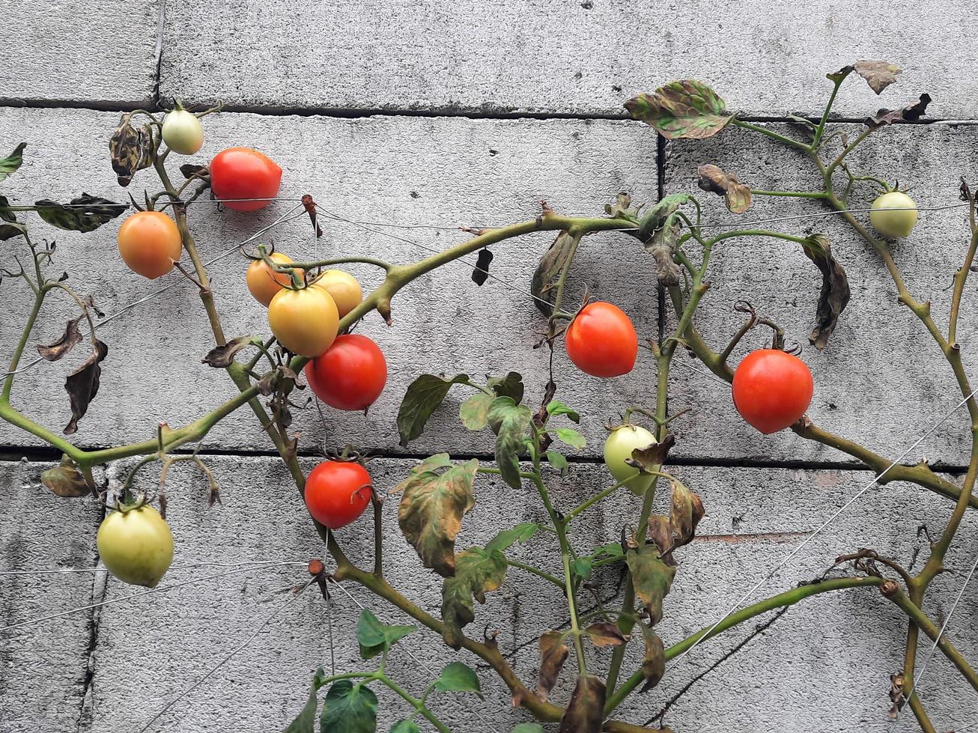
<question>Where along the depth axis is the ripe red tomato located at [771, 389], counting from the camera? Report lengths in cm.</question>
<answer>around 68.1 cm</answer>
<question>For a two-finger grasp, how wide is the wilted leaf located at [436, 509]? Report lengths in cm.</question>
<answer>around 4.0 cm</answer>
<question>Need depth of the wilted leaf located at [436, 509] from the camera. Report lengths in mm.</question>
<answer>around 643 mm</answer>
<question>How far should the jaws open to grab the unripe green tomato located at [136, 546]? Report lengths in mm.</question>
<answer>around 48 mm</answer>
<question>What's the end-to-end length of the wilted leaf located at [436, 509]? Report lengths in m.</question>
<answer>around 0.067 m</answer>
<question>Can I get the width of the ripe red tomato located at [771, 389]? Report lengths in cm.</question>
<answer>around 4.9 cm</answer>
